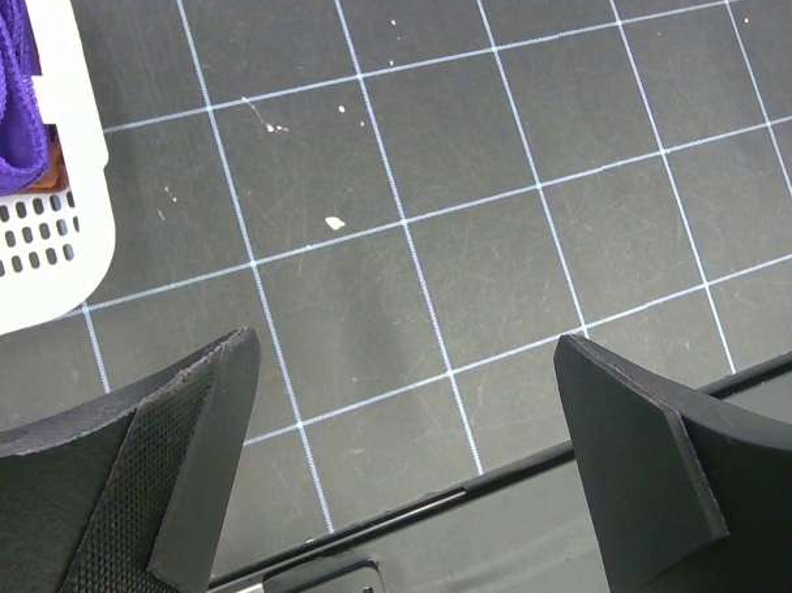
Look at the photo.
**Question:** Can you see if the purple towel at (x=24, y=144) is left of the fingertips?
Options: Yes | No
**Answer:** Yes

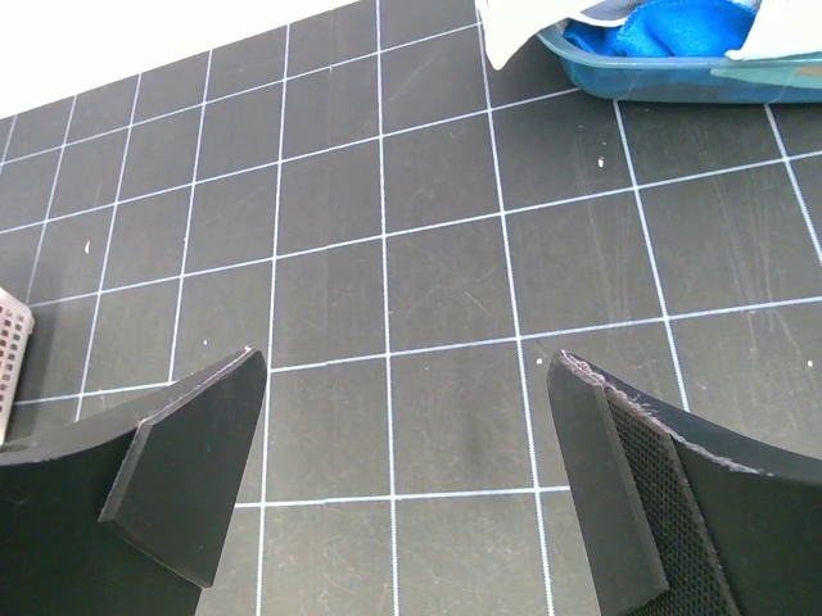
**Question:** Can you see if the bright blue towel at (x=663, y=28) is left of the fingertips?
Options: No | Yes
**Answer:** No

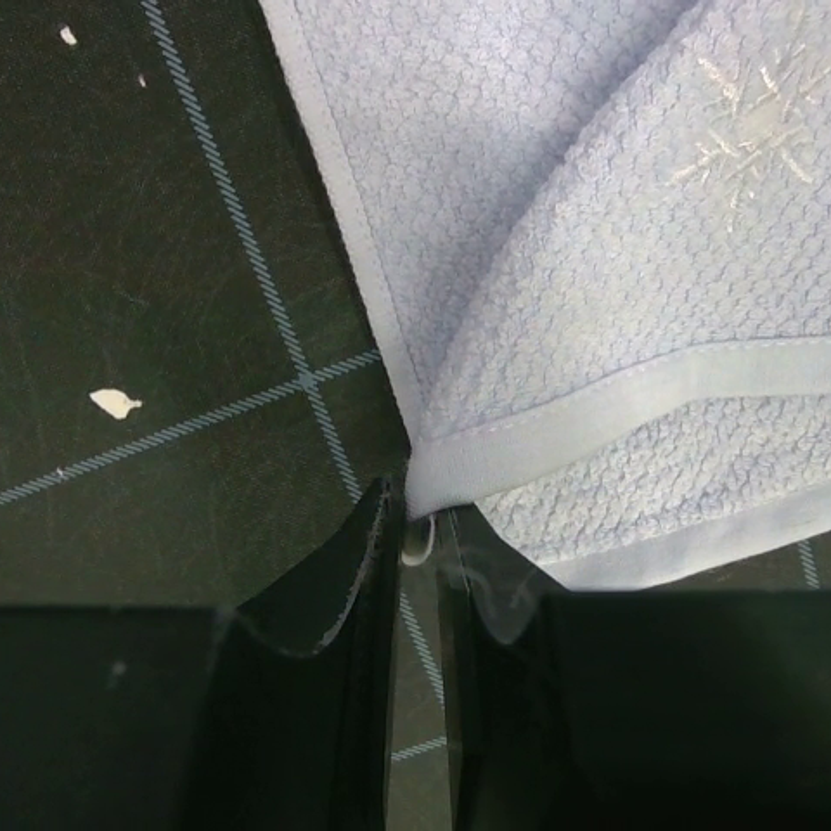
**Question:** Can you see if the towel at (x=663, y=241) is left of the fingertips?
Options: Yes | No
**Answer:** No

